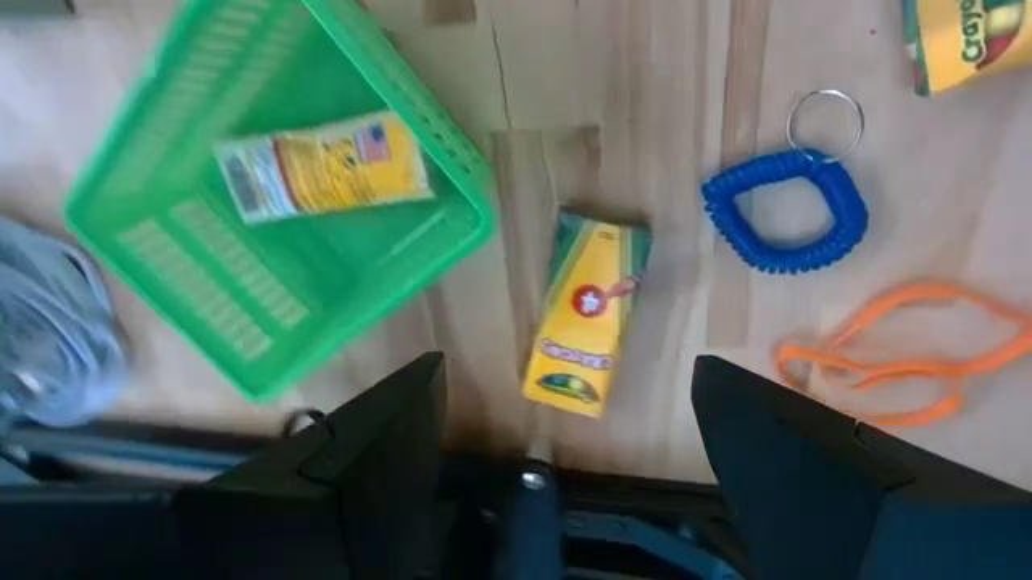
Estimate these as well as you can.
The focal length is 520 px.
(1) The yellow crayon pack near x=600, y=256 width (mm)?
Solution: 35 mm
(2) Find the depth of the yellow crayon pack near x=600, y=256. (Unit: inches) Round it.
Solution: 8 in
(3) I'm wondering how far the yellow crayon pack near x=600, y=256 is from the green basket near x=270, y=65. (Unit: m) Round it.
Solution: 0.15 m
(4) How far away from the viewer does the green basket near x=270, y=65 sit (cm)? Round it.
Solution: 21 cm
